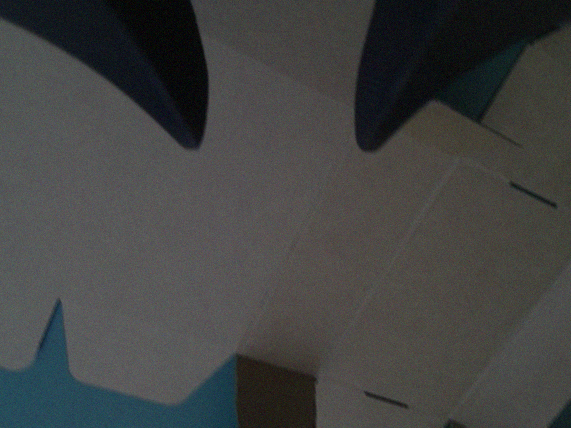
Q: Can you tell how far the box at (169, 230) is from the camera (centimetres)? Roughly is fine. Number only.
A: 41
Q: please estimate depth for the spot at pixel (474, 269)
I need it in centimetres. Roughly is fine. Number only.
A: 45
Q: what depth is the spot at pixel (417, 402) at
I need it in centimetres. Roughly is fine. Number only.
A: 52
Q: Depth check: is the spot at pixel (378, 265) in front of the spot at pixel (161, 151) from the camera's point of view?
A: No.
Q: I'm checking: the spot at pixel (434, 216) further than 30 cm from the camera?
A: Yes.
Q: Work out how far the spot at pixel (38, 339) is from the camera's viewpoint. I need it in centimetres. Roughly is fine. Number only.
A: 44
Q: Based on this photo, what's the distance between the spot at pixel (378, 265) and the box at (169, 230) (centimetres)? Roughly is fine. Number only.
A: 21
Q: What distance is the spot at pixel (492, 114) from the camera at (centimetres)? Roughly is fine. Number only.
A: 39
